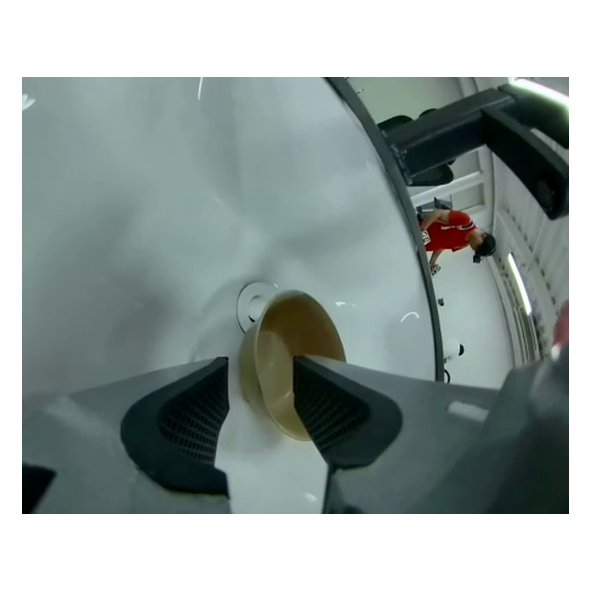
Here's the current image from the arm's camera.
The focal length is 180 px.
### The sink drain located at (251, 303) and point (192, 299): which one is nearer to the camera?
Point (192, 299)

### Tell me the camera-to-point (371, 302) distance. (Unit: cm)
26.2 centimetres

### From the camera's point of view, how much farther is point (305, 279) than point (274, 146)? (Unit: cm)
11.1 centimetres

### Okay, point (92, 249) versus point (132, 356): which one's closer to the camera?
Point (92, 249)

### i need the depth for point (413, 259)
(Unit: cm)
22.5 centimetres

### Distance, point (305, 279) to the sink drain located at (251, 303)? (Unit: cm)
7.8 centimetres

